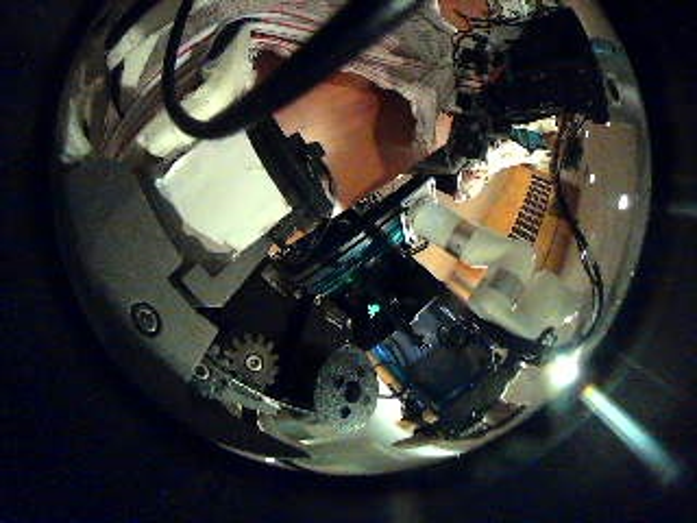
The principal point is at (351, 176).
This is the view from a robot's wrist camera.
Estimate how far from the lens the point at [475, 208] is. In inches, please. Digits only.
115

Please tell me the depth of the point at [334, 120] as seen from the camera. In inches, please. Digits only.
7

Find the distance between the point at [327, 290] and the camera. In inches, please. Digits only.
14

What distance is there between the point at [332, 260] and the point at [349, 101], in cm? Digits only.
32

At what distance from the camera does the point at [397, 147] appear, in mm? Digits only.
252

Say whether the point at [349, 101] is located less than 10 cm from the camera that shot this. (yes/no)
no

